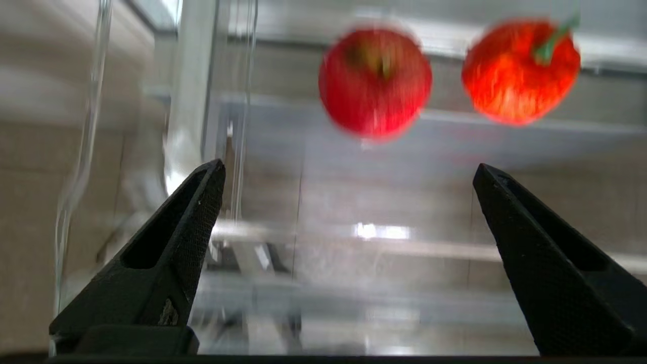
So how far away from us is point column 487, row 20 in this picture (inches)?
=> 12.7 inches
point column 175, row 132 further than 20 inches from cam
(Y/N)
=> N
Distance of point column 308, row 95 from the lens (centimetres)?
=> 34.5 centimetres
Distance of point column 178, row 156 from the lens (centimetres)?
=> 22.1 centimetres
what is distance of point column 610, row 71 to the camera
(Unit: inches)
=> 14.1 inches
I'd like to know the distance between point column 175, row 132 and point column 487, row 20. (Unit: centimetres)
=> 31.0 centimetres
